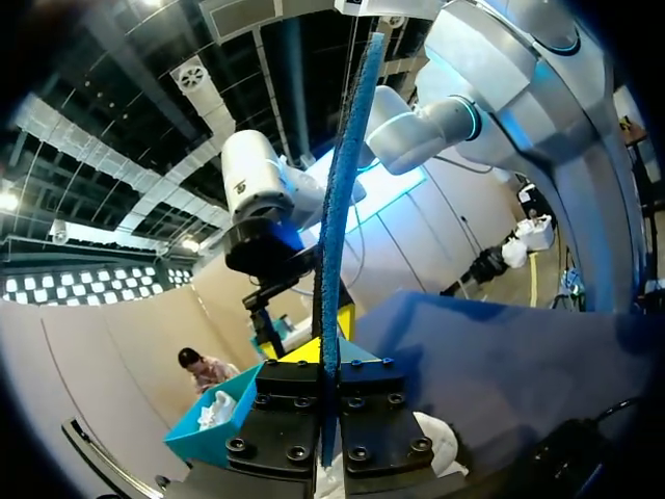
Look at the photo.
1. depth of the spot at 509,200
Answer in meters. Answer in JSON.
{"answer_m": 2.070}
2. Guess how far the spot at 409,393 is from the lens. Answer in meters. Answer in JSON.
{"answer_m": 0.356}
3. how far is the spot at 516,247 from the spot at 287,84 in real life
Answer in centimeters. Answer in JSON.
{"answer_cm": 558.9}
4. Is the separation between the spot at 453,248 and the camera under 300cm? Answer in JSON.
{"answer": true}
